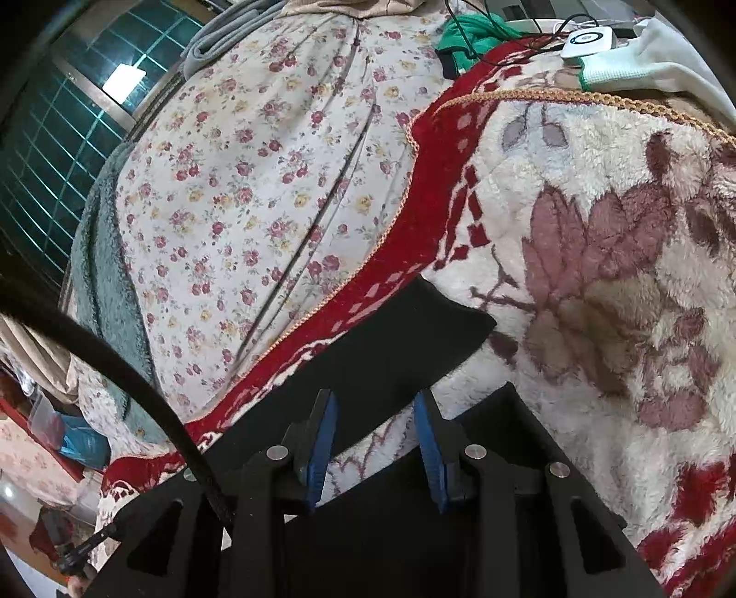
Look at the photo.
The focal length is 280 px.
Where along the depth axis is point (186, 118), counting from the camera?
About 0.333 meters
Depth of point (239, 257) minus depth of point (531, 159)?
About 0.265 meters
which of point (276, 267) and point (435, 241) does the camera see from farther away
Point (276, 267)
How far is point (498, 325) to point (276, 267)?
About 0.329 meters
What's the depth of point (272, 141) in this frame?
About 0.384 meters
what is distance of point (498, 325) to the camera
About 0.182 meters
Based on this photo, what's the distance between point (531, 159) and point (239, 257)?
About 0.420 meters
